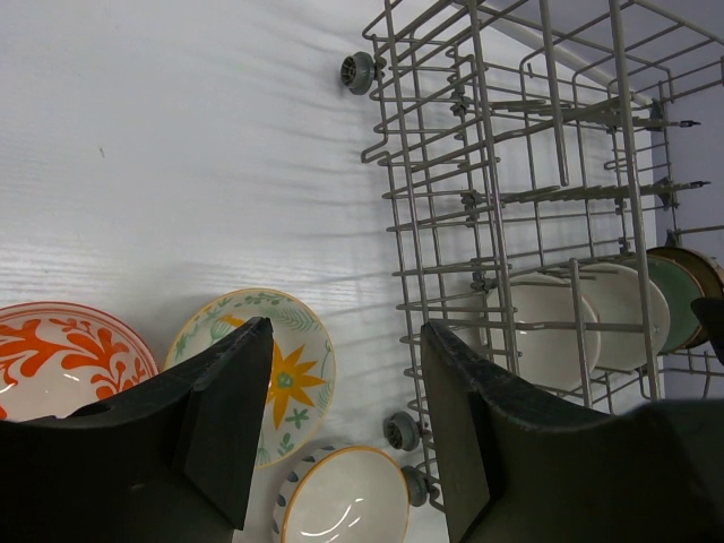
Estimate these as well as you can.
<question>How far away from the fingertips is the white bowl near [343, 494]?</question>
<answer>around 0.265 metres</answer>
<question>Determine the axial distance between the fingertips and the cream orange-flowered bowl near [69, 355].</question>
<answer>around 0.051 metres</answer>
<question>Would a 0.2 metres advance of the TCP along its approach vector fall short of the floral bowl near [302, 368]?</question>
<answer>no</answer>
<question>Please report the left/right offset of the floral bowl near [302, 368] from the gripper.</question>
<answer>left by 0.042 metres</answer>
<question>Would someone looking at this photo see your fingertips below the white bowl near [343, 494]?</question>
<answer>no</answer>
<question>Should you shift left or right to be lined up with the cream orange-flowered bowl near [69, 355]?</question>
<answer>left</answer>
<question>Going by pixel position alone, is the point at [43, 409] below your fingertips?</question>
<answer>yes</answer>
